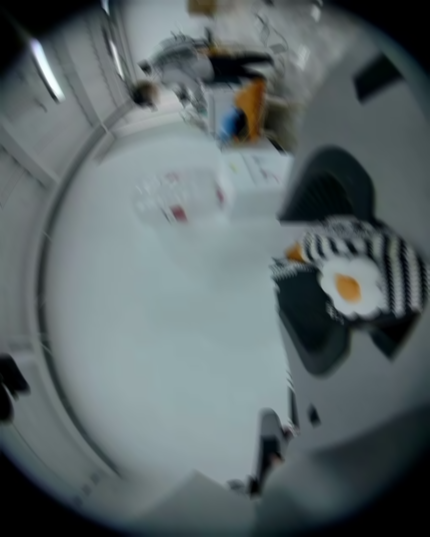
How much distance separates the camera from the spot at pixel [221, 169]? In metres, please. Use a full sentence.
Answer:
The distance from the camera to the spot at pixel [221, 169] is 0.584 metres.
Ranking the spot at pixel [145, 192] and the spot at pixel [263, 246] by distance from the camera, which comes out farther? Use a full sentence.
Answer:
Comparing the spot at pixel [263, 246] and the spot at pixel [145, 192], the more distant object is the spot at pixel [263, 246].
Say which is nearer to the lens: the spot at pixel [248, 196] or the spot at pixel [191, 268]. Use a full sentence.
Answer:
Looking at the spot at pixel [248, 196] and the spot at pixel [191, 268], the camera sits closer to the spot at pixel [248, 196].
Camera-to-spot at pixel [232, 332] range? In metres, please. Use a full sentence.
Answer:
The camera sees the spot at pixel [232, 332] at a depth of 0.649 metres.
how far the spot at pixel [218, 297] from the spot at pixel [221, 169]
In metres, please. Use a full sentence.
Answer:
The distance of the spot at pixel [218, 297] from the spot at pixel [221, 169] is about 0.695 metres.
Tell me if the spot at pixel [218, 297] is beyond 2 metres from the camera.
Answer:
Nope.
